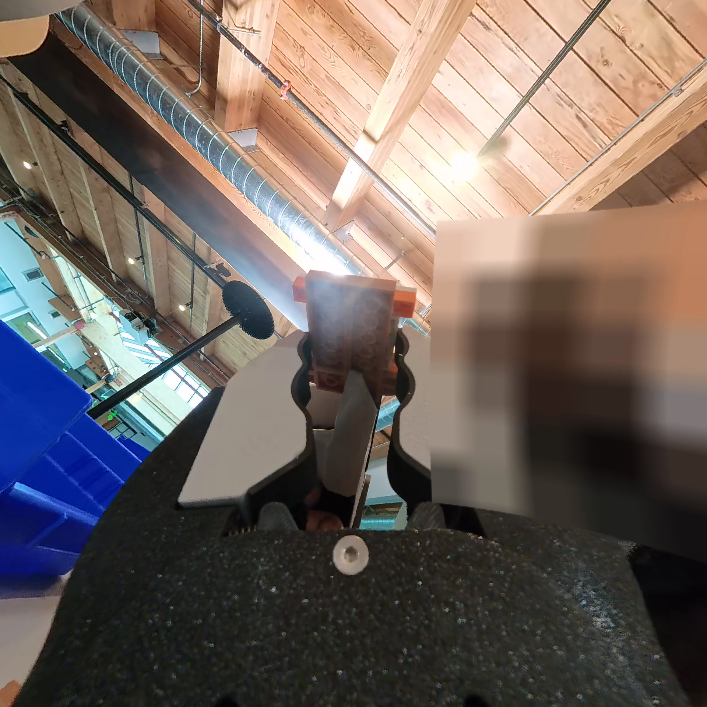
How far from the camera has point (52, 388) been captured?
18.3 centimetres

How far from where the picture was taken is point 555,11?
154.3 centimetres

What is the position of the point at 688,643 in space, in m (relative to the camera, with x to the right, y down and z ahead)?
(0.185, 0.161, 0.164)

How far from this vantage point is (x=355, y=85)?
219.3 cm

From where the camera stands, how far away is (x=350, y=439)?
13.3cm

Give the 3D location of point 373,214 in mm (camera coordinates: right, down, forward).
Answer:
(188, -1279, 2729)

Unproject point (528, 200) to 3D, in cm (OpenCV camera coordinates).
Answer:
(122.0, -106.6, 206.7)

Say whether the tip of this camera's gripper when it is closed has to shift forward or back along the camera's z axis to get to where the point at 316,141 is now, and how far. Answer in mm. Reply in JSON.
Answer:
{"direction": "forward", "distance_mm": 2460}

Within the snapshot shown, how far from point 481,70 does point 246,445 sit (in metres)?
2.59

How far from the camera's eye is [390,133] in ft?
6.73

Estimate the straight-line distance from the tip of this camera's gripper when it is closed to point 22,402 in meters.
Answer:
0.20

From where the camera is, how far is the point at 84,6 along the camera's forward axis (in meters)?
2.19

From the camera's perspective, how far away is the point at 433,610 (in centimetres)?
4.4

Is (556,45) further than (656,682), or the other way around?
(556,45)

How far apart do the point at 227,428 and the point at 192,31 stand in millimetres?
4077

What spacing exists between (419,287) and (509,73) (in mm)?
1538

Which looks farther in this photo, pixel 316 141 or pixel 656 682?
pixel 316 141

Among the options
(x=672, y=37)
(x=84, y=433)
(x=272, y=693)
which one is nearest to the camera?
(x=272, y=693)

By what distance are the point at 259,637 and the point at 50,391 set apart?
0.734 ft

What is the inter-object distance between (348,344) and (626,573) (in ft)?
0.31

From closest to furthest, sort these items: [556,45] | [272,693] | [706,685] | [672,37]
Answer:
[272,693]
[706,685]
[672,37]
[556,45]

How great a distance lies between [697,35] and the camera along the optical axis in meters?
1.37

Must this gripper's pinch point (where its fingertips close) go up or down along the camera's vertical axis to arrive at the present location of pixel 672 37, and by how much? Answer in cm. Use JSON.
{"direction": "up", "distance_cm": 148.5}

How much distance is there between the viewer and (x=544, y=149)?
1875mm

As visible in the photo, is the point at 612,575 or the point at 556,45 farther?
the point at 556,45

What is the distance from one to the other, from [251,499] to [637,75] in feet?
8.32

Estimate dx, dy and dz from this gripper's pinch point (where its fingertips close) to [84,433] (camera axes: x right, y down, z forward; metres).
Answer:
(-0.318, 0.104, 0.208)
